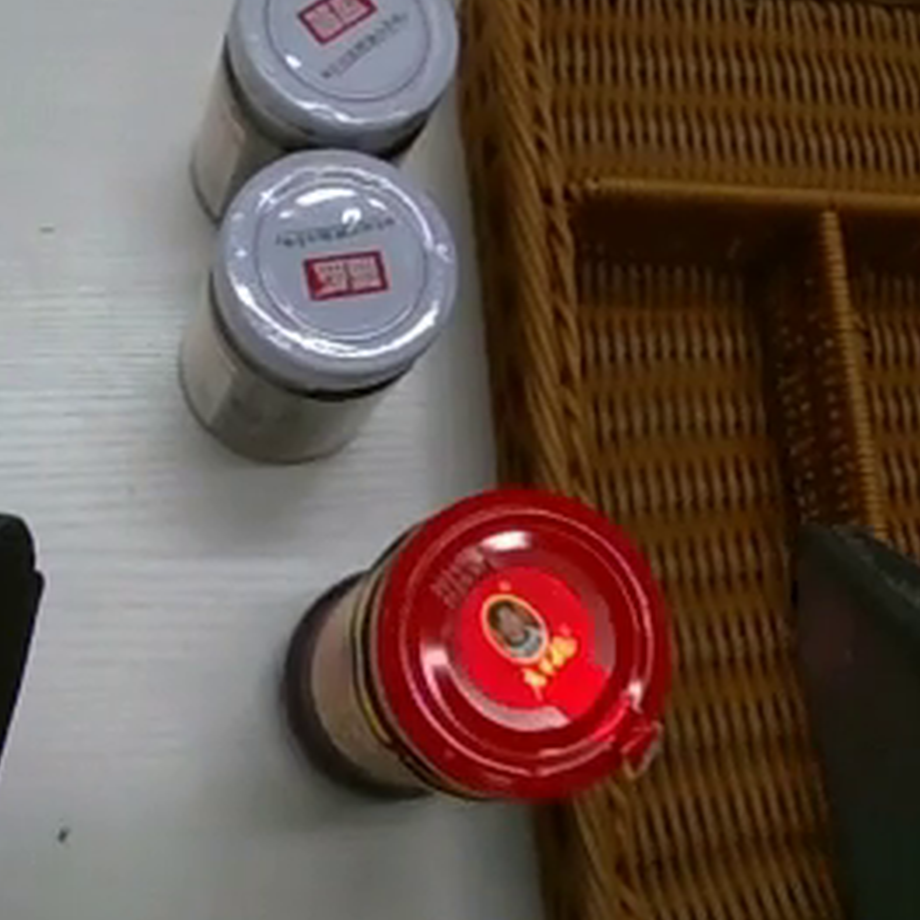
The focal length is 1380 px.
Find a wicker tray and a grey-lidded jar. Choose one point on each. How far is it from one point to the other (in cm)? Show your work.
Wicker tray: at (883, 225), depth ≈ 45.4 cm
Grey-lidded jar: at (330, 295), depth ≈ 33.9 cm
Difference in the image plane ≈ 17.5 cm
Depth difference = 45.4 - 33.9 = 11.5 cm
Distance = √(difference in the image plane² + depth difference²) = √(17.5² + 11.5²) = 20.9 cm
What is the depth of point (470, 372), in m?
0.449
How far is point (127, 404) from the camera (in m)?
0.413
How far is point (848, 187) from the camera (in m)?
0.505
